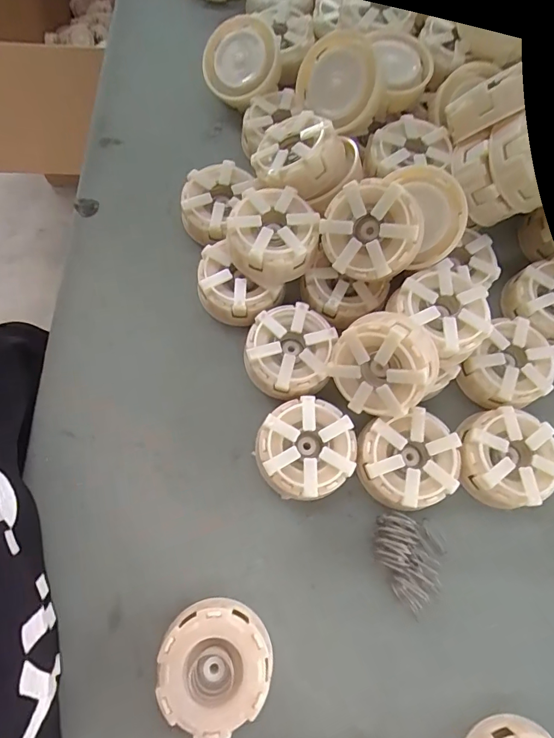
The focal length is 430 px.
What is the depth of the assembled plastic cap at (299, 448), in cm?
27.4
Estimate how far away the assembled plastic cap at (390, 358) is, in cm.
26.0
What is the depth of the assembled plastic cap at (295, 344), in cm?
29.2
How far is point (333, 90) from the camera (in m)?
0.287
